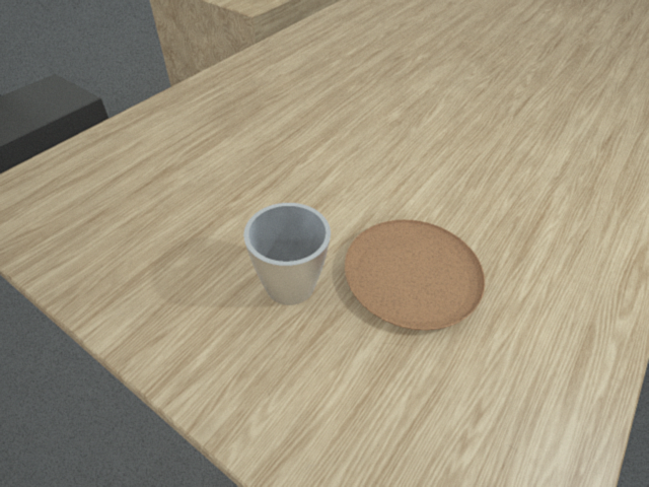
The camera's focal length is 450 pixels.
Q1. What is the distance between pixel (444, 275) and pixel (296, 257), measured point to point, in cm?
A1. 17.5

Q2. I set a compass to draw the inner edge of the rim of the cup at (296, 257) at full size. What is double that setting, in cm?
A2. 7.7

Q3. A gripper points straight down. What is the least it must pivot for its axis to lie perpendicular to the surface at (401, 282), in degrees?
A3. 0

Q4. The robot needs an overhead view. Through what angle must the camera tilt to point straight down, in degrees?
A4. 42

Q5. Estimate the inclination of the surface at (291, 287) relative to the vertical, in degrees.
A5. 10

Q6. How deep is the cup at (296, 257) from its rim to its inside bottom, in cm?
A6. 8.5

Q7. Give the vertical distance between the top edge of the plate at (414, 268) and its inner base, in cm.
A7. 1.1

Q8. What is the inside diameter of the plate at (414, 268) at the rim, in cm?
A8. 15.9

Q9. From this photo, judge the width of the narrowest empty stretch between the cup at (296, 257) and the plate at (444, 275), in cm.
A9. 3.1

